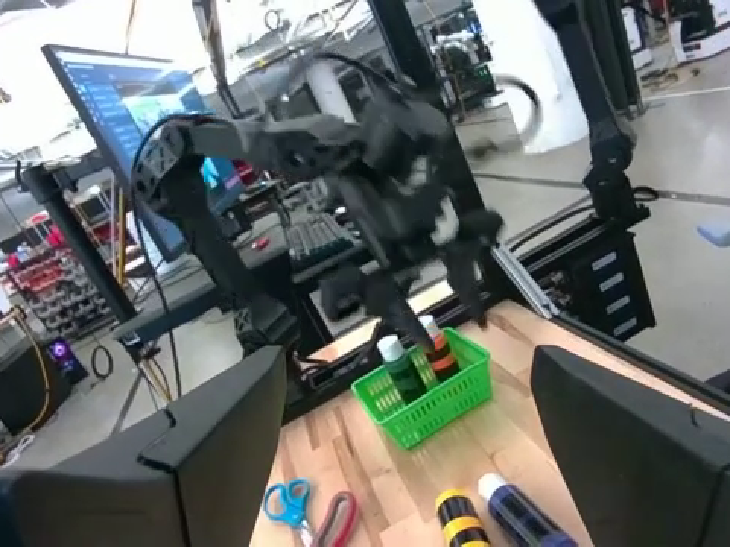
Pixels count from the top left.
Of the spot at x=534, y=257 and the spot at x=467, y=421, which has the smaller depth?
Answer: spot at x=467, y=421
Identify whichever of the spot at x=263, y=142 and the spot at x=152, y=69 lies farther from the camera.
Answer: spot at x=152, y=69
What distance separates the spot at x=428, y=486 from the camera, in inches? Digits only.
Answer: 19.7
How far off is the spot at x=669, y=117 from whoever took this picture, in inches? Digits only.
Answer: 150.8
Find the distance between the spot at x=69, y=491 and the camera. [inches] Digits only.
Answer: 1.6
